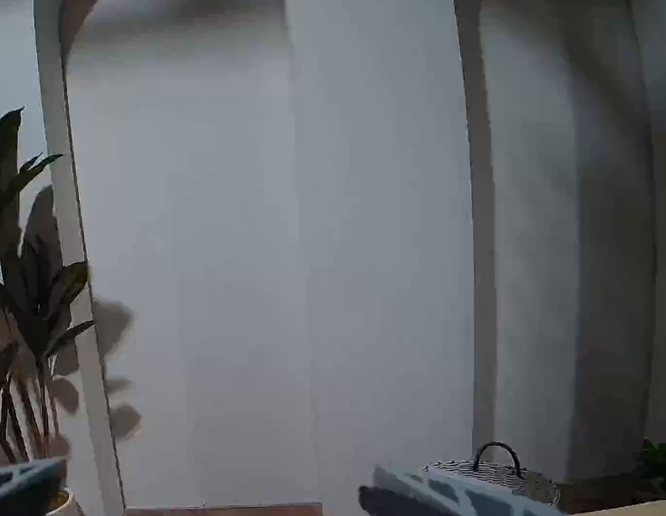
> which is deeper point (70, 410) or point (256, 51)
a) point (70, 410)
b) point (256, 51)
b)
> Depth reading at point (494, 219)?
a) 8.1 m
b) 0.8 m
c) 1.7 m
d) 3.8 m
c)
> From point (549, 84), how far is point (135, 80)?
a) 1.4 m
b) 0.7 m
a)
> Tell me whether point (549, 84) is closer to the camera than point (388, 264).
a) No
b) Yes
a)
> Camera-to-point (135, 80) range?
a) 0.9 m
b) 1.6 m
b)
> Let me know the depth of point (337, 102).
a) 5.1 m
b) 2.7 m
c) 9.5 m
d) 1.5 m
d)
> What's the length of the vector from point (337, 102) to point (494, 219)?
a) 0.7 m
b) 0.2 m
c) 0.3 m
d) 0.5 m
a)
